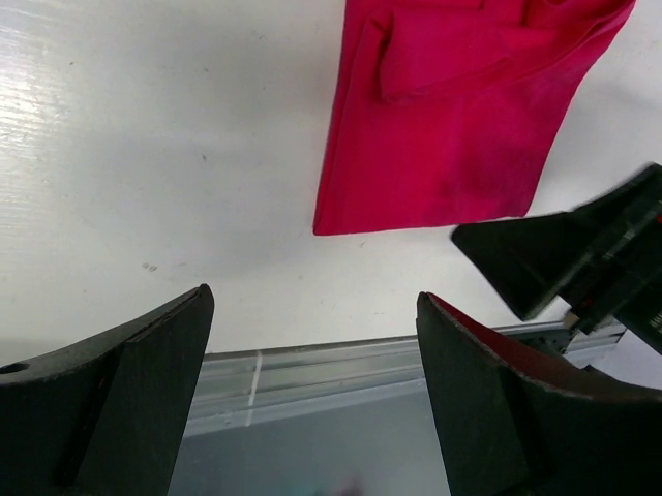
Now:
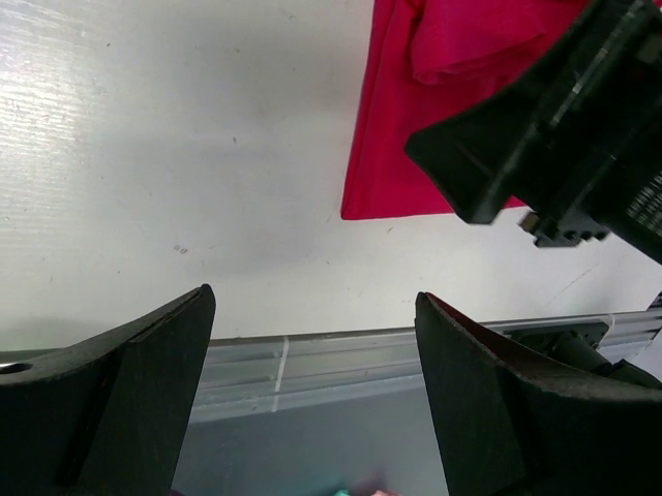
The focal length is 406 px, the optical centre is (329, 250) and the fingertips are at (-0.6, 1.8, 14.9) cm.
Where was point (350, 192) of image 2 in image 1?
[322, 207]
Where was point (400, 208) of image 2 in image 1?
[373, 223]
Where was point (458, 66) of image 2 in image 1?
[426, 88]
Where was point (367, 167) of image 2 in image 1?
[339, 184]
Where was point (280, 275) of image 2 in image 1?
[252, 290]
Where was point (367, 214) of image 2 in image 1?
[340, 229]
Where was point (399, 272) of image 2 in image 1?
[372, 285]
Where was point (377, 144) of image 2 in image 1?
[348, 161]
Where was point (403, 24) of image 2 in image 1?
[372, 46]
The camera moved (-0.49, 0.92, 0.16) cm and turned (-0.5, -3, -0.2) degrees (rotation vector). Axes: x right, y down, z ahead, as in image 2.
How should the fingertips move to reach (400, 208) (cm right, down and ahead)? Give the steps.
In image 1: (373, 223)
Lens distortion: small, but there's too little parallax to triangulate reliably
Depth ≈ 31.5 cm
Right of the camera = (x - centre x) · depth / focal length = (400 - 329) · 31.5 / 406 = 5.5 cm
Down from the camera = (y - centre y) · depth / focal length = (208 - 250) · 31.5 / 406 = -3.3 cm
Offset = (right, down, depth) - fingertips = (5.5, -3.3, 31.5) - (-0.6, 1.8, 14.9) = (6.1, -5.1, 16.6) cm
Between the fingers? no
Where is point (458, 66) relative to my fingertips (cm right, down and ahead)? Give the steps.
In image 1: (426, 88)
Lens distortion: small
Corrected for the turn = (426, 88) rotated by (0.5, 3, 0.2) degrees = (450, 82)
Disparity in y = 82 - 66 = 16 px
Pixels from centre = 82 - 250 = -168 px
Depth = (focal length · move down - pixels from centre · move ahead) / disparity = (406 · 0.92 - (-168) · 0.16) / 16 = (373.52 - (-26.88)) / 16 = 400.4 / 16 = 25.0 cm
Right of the camera ≈ 8.1 cm
Down from the camera ≈ -11.5 cm
Offset = (right, down, depth) - fingertips = (8.1, -11.5, 25.0) - (-0.6, 1.8, 14.9) = (8.7, -13.3, 10.1) cm
Between the fingers? no
